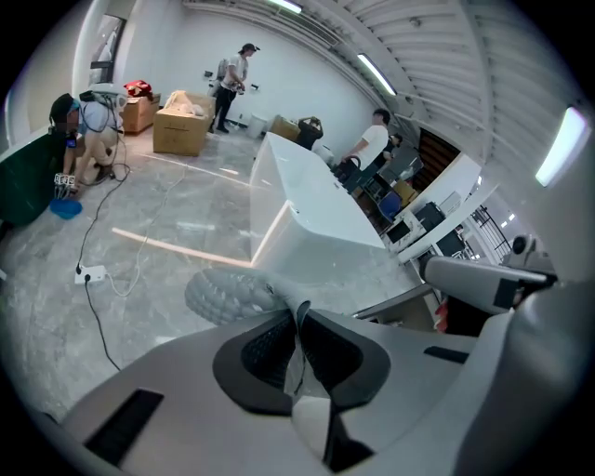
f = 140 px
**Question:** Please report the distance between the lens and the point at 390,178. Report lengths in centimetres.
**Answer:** Approx. 309.8 centimetres.

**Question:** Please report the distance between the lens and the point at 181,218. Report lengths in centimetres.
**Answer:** Approx. 86.5 centimetres.

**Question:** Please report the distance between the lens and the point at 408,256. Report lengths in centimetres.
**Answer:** Approx. 245.2 centimetres.

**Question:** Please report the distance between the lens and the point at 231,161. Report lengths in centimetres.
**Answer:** Approx. 165.9 centimetres.

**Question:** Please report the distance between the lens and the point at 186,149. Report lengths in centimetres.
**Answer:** Approx. 121.8 centimetres.

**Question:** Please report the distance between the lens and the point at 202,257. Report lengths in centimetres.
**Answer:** Approx. 80.1 centimetres.

